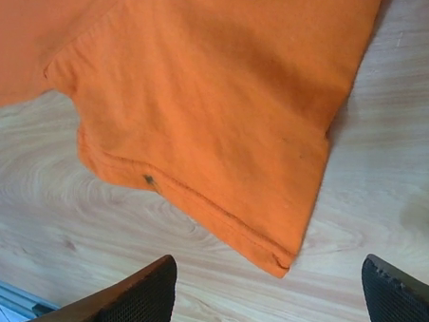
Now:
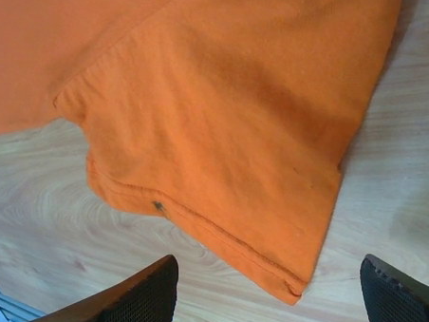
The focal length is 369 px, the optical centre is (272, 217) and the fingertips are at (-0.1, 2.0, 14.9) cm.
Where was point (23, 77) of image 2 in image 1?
[13, 47]
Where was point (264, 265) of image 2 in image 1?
[253, 238]
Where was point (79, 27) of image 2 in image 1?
out of view
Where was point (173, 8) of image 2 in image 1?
out of view
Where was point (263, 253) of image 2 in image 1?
[252, 226]
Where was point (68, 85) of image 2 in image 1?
[59, 55]
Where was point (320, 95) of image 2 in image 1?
[309, 62]
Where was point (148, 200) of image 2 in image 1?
[139, 174]
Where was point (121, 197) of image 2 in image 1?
[111, 170]
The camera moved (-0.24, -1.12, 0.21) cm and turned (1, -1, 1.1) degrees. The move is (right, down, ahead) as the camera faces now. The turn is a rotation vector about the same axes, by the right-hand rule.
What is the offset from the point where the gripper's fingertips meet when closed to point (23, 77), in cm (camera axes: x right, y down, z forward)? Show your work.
In image 1: (13, 47)
Lens distortion: too large to triangulate
Depth by eye: about 24.9 cm
Right of the camera: about -17.1 cm
Down from the camera: about -9.6 cm
From the fingertips = (right, down, depth) - fingertips = (-17.1, -9.6, 24.9) - (-0.1, 2.0, 14.9) = (-17.0, -11.6, 10.0) cm
Between the fingers? no
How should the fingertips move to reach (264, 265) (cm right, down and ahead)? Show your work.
In image 1: (253, 238)
Lens distortion: small
With the camera's turn undone = (253, 238) rotated by (-1, 1, -1.1) degrees = (260, 245)
Parallax in y = 245 - 265 = -20 px
Pixels from centre = 245 - 217 = 28 px
Depth = (focal length * move down - pixels from centre * move ahead) / parallax = (369 * (-1.12) - 28 * 0.21) / (-20) = (-413.28 - 5.88) / (-20) = -419.16 / (-20) = 21.0 cm
Right of the camera = (x - centre x) * depth / focal length = (264 - 272) * 21.0 / 369 = -0.5 cm
Down from the camera = (y - centre y) * depth / focal length = (265 - 217) * 21.0 / 369 = 2.7 cm
From the fingertips = (right, down, depth) - fingertips = (-0.5, 2.7, 21.0) - (-0.1, 2.0, 14.9) = (-0.4, 0.7, 6.1) cm
Between the fingers? no
